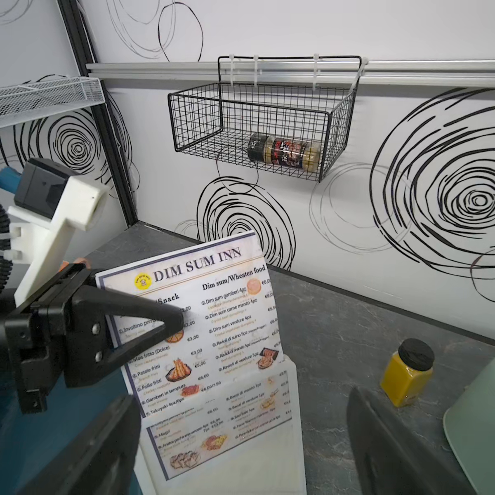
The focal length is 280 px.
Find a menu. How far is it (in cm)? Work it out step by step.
Position in the image: (210, 279)
Endpoints: (175, 251), (215, 388)
Size in the image = √((215 − 175)² + (388 − 251)²) = 143 px
Physical size ≈ 12.4 cm
Distance from the camera = focal length × physical size / size in the image = 280 × 12.4 / 143 = 24.3 cm
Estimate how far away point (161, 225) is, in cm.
93.3
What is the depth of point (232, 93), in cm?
55.8
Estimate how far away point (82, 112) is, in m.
0.75
